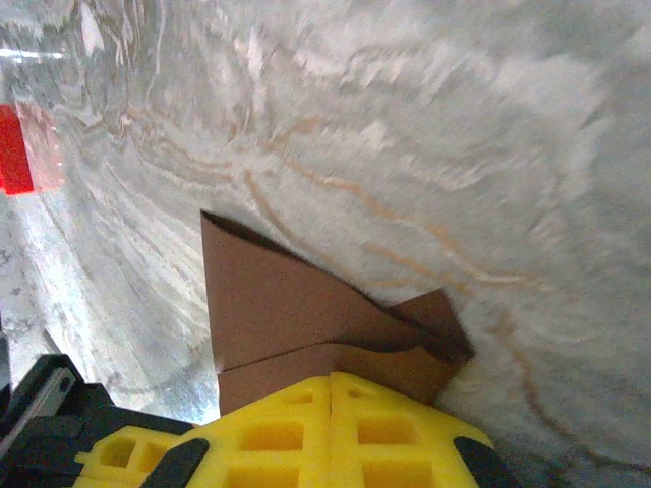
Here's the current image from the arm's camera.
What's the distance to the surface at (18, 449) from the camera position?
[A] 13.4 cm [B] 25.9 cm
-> [A]
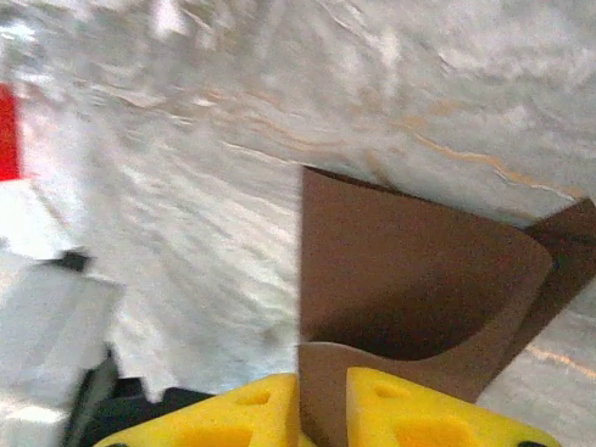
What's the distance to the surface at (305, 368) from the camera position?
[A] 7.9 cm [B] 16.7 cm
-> [B]
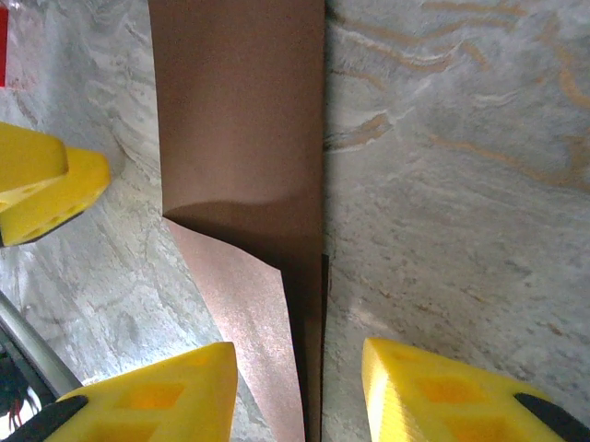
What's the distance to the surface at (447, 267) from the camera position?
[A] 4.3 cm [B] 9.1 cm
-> [B]
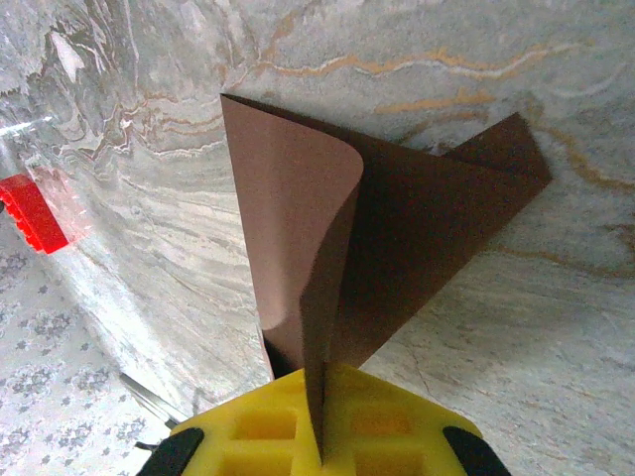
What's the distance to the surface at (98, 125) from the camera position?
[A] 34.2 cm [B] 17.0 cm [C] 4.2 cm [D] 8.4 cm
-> [B]
